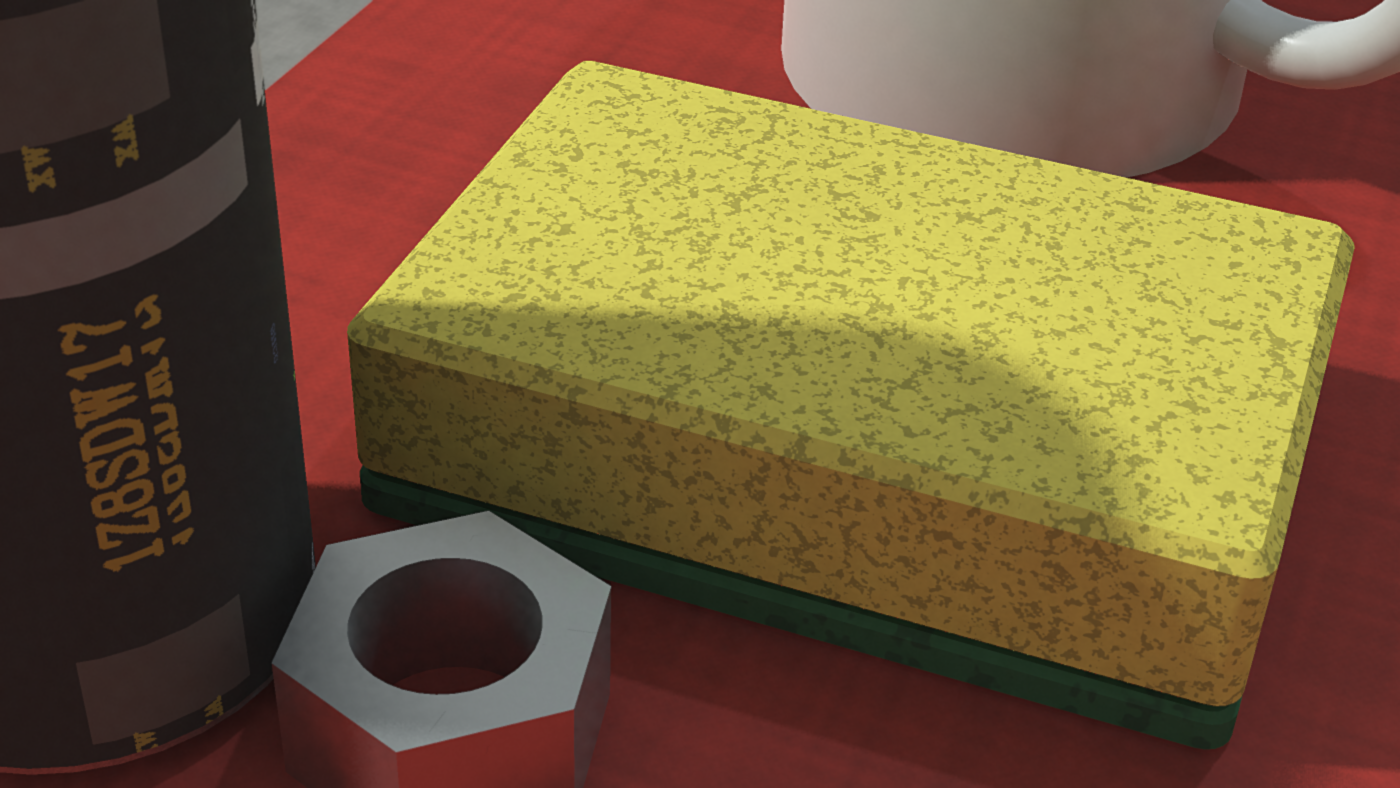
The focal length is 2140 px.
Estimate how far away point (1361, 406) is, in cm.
28.9
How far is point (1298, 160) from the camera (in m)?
0.34
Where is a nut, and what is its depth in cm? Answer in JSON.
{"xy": [437, 622], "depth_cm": 24.1}
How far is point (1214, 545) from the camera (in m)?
0.22
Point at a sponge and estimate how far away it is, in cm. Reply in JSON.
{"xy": [866, 389], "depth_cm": 24.1}
